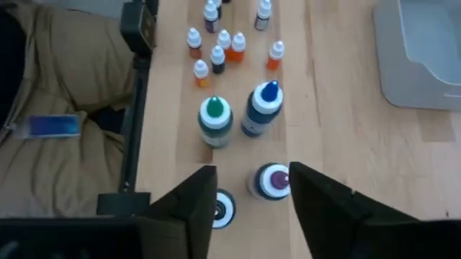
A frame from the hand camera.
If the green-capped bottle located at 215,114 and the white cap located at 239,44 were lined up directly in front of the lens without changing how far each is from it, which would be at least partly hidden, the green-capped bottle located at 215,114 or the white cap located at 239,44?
the white cap
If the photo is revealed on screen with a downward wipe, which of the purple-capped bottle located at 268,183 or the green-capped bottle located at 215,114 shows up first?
the green-capped bottle
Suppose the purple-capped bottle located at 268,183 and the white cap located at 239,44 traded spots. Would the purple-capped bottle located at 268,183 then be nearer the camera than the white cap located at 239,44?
no
